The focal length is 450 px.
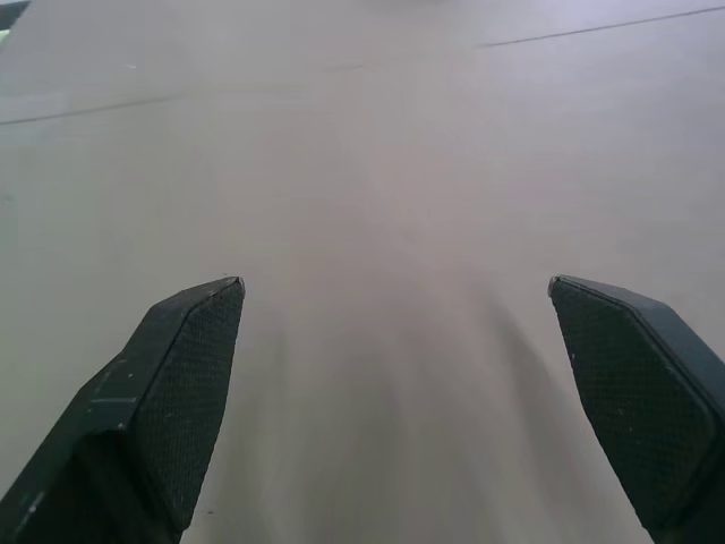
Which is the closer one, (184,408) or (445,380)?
(184,408)

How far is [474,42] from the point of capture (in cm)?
27.3

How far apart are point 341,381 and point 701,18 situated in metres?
0.324

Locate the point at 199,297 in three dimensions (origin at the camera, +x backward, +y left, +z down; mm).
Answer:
(-81, 29, 4)

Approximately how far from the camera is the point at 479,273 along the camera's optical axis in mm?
153

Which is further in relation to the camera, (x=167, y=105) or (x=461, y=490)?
(x=167, y=105)

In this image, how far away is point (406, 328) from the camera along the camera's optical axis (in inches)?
5.55

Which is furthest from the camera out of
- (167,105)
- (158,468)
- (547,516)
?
(167,105)

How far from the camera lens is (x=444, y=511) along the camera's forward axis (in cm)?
10.5

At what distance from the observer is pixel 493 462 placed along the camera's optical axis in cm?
11.1

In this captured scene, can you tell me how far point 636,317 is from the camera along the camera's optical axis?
0.070 m

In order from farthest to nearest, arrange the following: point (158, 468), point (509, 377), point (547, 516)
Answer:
point (509, 377) → point (547, 516) → point (158, 468)

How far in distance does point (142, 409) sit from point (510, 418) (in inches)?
3.68

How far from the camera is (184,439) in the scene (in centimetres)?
6.9

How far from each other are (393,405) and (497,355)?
0.035 metres

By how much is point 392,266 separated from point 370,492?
0.244 feet

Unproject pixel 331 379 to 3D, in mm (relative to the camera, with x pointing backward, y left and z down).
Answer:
(-130, 8, 31)

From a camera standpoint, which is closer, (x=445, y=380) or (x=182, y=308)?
(x=182, y=308)

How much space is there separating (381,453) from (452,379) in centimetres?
3.0

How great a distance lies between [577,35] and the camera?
0.271 meters

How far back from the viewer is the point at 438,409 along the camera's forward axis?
4.84 inches

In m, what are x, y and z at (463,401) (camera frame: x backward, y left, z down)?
(-0.124, -0.029, 0.036)
